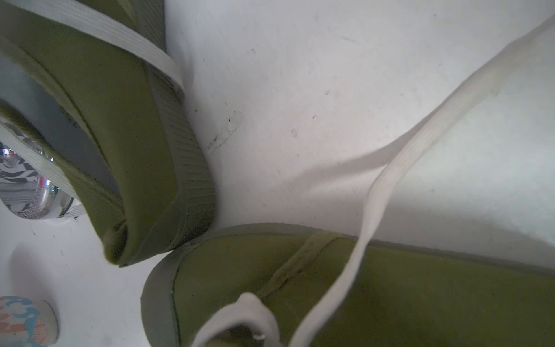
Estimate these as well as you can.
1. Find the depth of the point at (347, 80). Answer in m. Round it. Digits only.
0.11
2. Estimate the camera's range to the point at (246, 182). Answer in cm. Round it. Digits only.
14
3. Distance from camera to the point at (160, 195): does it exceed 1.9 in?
Yes
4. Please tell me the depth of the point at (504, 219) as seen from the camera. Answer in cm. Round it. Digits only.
9
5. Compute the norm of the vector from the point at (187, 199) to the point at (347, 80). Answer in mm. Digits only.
118
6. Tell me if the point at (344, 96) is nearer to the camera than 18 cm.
Yes
